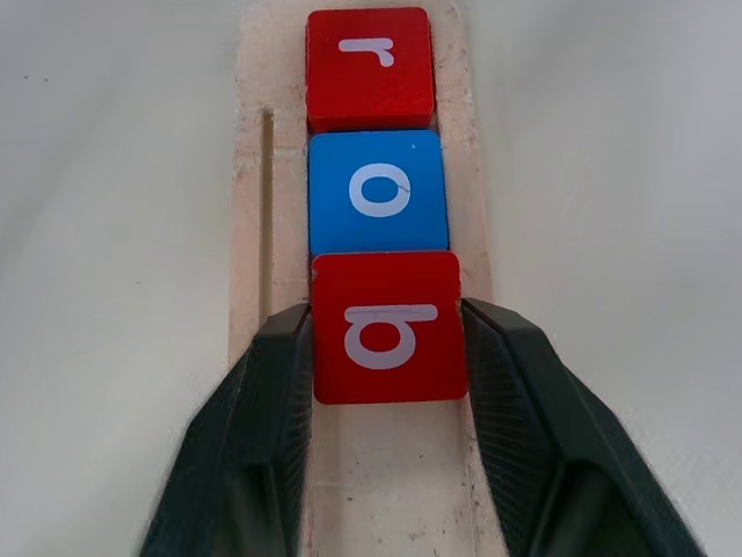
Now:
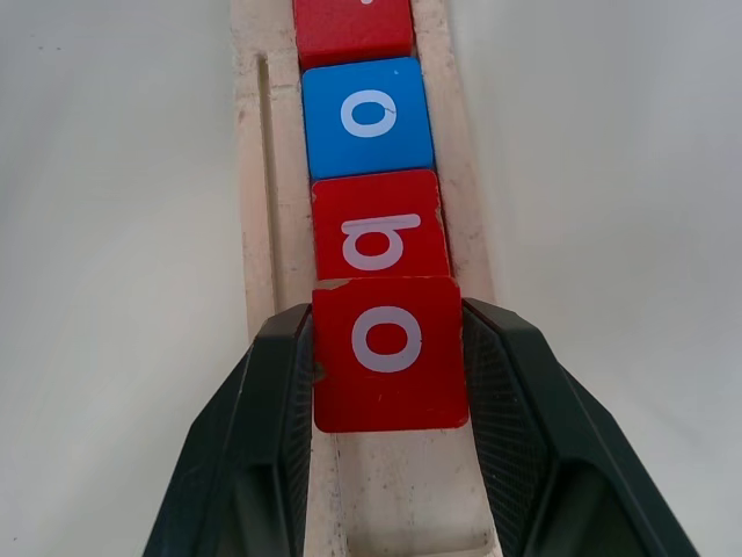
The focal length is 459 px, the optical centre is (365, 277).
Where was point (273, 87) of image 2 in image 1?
[276, 148]
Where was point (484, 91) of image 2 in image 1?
[507, 172]
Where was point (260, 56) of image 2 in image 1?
[265, 111]
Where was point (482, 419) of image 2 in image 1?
on the gripper
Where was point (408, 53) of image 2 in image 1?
[427, 125]
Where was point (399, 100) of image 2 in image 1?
[414, 177]
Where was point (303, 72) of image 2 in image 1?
[311, 136]
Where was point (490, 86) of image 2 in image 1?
[515, 168]
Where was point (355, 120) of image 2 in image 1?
[364, 196]
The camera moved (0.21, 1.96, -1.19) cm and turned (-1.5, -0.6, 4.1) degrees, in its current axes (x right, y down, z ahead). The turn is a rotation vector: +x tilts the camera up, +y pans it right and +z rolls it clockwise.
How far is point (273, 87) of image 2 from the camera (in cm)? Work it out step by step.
Same point in image 1: (276, 148)
Lens distortion: small
Corrected for the turn = (276, 148) rotated by (1.5, 0.6, -4.1) degrees = (271, 142)
Parallax in y = 142 − 87 = 55 px
Pixels from centre = 142 − 277 = -135 px
Depth = (focal length × move down − pixels from centre × move ahead) / parallax = (459 × 1.96 − (-135) × (-1.19)) / 55 = (899.64 − 160.65) / 55 = 738.99 / 55 = 13.4 cm
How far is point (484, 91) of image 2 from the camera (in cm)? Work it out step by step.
Same point in image 1: (507, 172)
Lens distortion: small
Corrected for the turn = (507, 172) rotated by (1.5, 0.6, -4.1) degrees = (505, 149)
Parallax in y = 149 − 91 = 58 px
Pixels from centre = 149 − 277 = -128 px
Depth = (focal length × move down − pixels from centre × move ahead) / parallax = (459 × 1.96 − (-128) × (-1.19)) / 58 = (899.64 − 152.32) / 58 = 747.32 / 58 = 12.9 cm
